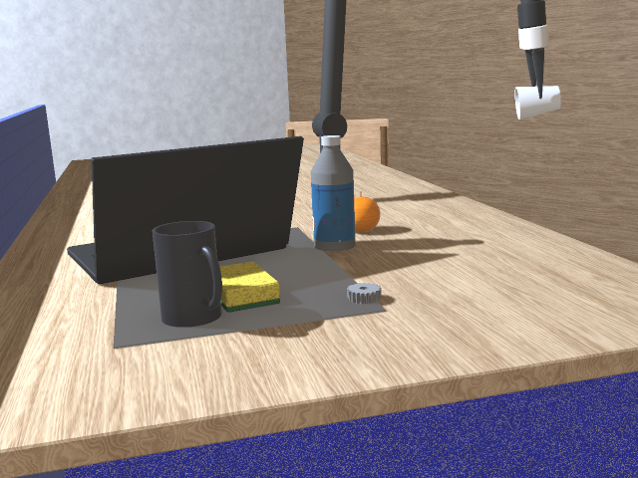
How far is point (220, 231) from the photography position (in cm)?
103.3

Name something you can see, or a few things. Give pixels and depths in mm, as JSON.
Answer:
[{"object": "gear", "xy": [364, 293], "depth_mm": 849}, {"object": "mug", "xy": [187, 273], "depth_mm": 783}, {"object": "laptop", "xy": [189, 191], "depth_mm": 966}, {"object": "sponge", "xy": [247, 287], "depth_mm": 844}]

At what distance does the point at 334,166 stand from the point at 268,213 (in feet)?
0.412

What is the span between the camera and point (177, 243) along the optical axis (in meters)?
0.774

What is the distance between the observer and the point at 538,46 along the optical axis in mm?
1504

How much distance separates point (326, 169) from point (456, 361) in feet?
1.517

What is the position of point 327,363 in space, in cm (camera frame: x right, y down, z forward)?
(0.9, 12.6, 69.2)

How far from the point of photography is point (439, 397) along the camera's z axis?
65.2 centimetres

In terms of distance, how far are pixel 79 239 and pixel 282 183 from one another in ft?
1.453

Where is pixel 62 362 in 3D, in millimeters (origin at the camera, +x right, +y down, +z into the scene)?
(-271, 131, 722)

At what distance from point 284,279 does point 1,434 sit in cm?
45.2

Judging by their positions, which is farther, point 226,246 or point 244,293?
point 226,246

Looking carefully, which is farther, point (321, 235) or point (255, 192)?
point (321, 235)

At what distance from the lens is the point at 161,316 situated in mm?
816

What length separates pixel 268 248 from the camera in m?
1.102

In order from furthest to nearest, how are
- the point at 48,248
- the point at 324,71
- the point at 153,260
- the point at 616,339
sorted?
the point at 324,71 > the point at 48,248 > the point at 153,260 > the point at 616,339

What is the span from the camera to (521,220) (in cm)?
125.0

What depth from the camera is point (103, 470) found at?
1921 mm
